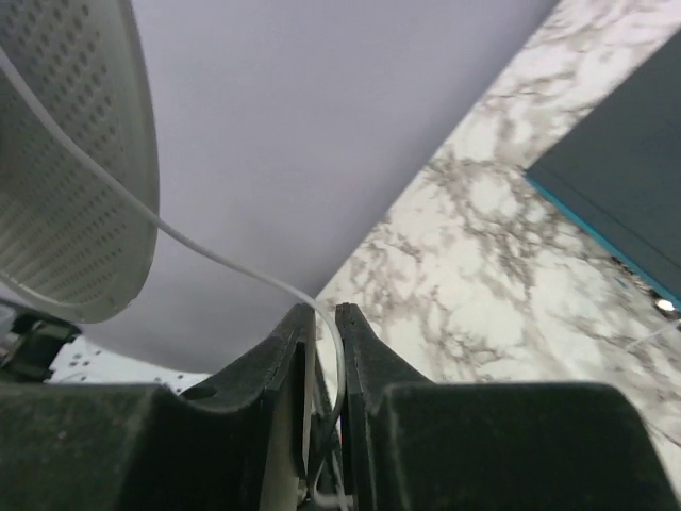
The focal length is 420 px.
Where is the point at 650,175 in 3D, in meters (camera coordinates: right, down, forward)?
(0.245, -0.066, 0.329)

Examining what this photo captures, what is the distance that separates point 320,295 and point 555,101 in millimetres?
488

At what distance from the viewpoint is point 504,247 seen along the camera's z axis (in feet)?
1.56

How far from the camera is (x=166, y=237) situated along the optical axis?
0.73 meters

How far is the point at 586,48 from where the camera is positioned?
54.3 cm

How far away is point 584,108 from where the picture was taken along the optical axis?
49.0cm

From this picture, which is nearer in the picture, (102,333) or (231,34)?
(231,34)

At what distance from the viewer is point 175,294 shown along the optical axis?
0.78 m

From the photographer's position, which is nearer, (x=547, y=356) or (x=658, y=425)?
(x=658, y=425)

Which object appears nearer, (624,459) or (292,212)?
(624,459)

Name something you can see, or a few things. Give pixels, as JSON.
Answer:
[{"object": "white wire", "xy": [213, 253]}]

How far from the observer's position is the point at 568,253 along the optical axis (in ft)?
1.32

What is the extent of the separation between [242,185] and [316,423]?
406 mm

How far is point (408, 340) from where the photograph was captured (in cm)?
52.2

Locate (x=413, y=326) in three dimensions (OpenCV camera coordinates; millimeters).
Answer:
(88, 86, 528)

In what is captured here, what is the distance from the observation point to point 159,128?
2.156 feet

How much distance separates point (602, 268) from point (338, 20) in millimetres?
529

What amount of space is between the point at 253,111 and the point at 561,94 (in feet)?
1.48
